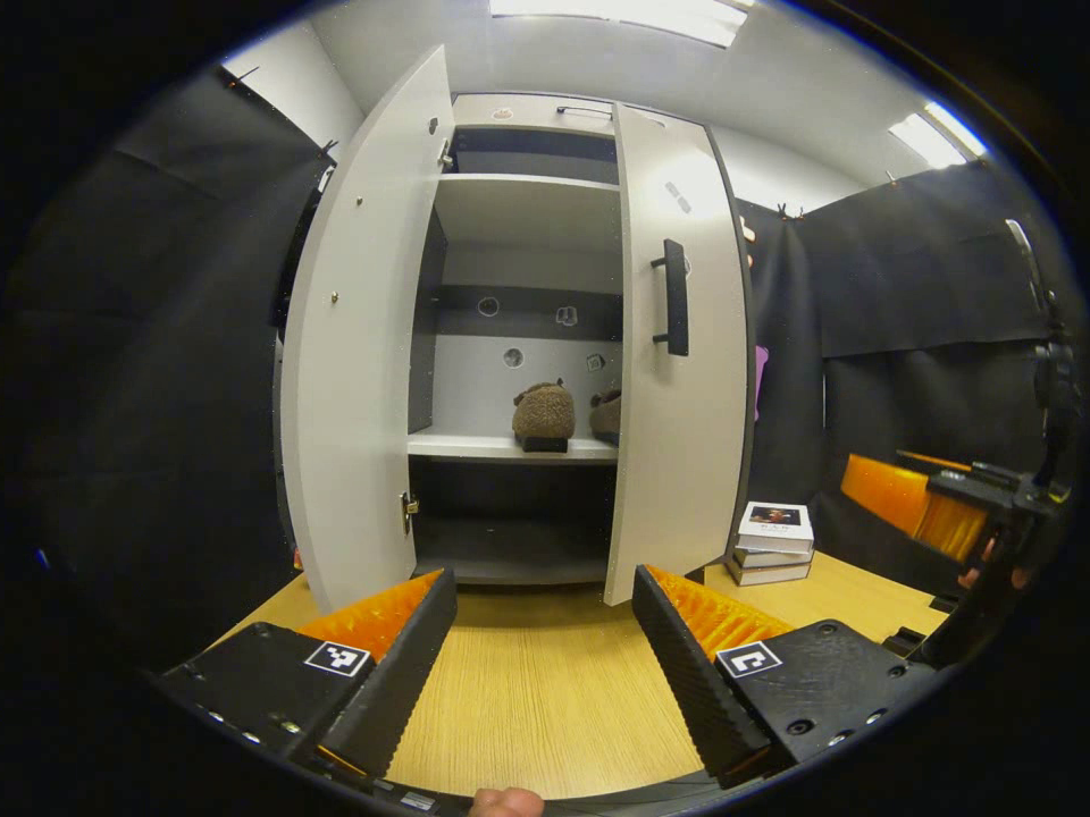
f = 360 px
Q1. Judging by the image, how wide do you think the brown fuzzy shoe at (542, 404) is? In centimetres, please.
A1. 6.9 centimetres

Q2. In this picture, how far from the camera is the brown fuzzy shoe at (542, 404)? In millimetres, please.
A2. 405 millimetres

